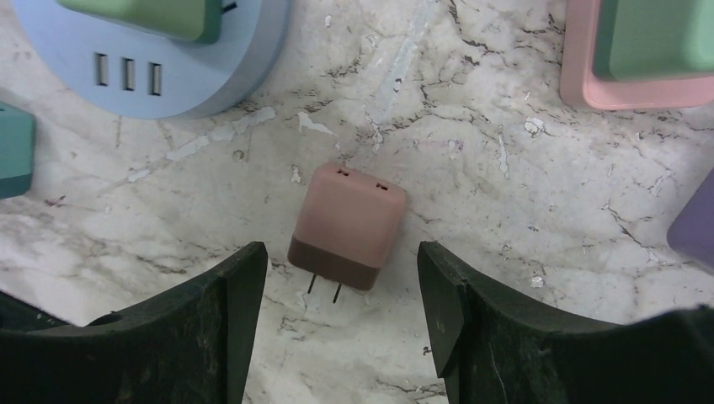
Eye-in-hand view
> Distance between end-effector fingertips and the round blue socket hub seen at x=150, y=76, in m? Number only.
0.104
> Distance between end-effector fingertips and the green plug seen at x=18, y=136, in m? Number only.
0.178
